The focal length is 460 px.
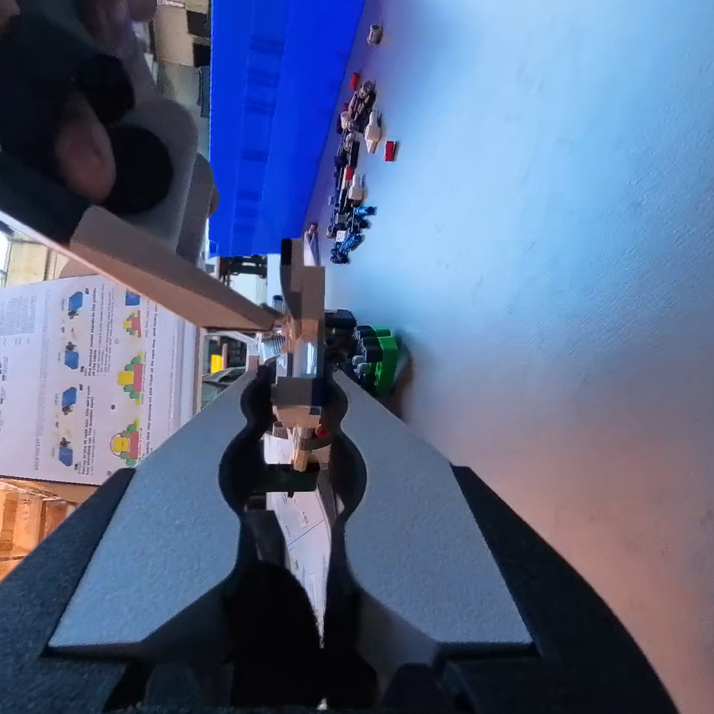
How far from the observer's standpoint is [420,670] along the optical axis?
2.21 inches

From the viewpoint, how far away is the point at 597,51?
5.63 inches

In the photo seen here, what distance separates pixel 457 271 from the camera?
0.20m

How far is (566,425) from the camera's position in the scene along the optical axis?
0.436 ft

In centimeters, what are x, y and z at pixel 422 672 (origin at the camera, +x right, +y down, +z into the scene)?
(0.8, 4.1, 5.6)

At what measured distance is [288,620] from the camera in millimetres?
93

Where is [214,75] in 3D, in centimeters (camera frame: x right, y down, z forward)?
(-11.1, -20.6, 37.2)

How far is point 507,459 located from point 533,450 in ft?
0.04

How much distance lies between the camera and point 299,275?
5.23 inches

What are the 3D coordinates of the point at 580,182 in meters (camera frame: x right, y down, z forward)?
(0.058, -0.044, 0.141)

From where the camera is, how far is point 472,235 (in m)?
0.19

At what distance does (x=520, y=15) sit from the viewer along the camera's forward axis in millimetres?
179

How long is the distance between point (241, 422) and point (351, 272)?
0.818ft

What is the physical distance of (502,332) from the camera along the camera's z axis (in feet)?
0.55
